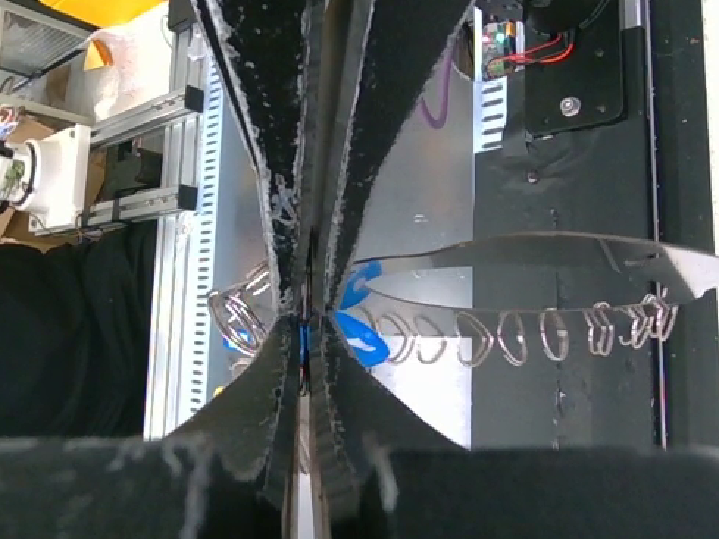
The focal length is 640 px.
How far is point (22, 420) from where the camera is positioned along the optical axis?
941mm

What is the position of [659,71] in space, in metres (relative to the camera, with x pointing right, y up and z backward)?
(0.197, 0.132, -0.428)

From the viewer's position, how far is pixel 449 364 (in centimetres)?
50.8

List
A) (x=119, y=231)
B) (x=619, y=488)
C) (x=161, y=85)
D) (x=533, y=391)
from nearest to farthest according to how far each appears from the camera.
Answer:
(x=619, y=488) < (x=533, y=391) < (x=119, y=231) < (x=161, y=85)

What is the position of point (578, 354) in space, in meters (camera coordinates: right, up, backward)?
(0.148, -0.058, -0.446)

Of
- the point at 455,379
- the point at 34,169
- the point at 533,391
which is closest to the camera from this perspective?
the point at 533,391

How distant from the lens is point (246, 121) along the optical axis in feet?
0.333

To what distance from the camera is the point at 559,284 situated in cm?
45.4

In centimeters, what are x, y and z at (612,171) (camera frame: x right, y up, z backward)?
(17.0, 6.7, -43.9)

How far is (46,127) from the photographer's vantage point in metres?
2.502

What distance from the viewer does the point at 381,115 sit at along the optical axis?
10.2 centimetres

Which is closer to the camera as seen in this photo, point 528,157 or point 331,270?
point 331,270

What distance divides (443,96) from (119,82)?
230.9 centimetres

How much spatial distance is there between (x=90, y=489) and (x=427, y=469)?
17mm

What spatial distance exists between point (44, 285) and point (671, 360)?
0.926m

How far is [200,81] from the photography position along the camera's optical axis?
0.774m

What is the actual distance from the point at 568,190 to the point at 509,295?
87 millimetres

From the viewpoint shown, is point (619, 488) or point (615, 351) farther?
point (615, 351)

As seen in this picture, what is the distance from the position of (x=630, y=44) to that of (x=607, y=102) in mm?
42

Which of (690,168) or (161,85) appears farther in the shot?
(161,85)

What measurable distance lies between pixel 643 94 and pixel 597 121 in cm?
3.2

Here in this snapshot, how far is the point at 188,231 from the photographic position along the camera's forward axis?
29.96 inches

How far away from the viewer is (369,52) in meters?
0.093
